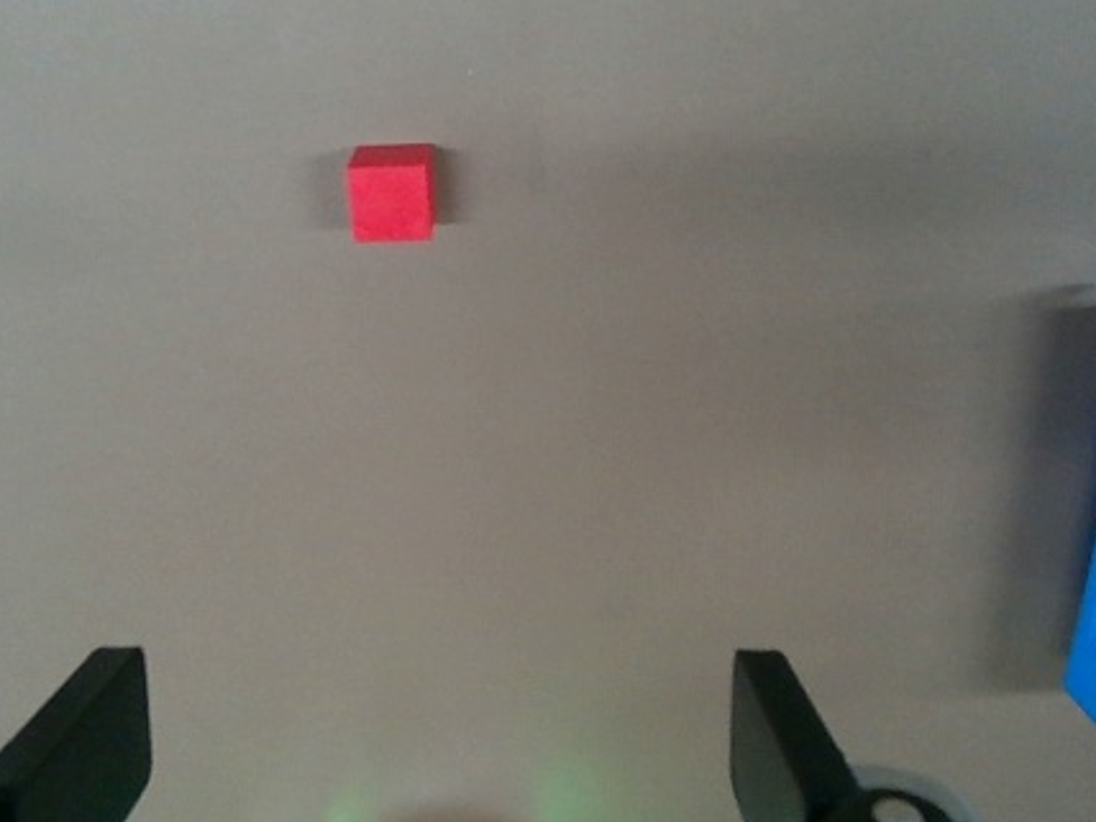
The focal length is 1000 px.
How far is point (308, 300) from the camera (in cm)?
49.1
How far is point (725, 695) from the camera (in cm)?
60.1
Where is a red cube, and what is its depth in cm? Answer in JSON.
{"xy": [390, 175], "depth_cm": 43.0}
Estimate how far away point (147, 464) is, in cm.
53.2
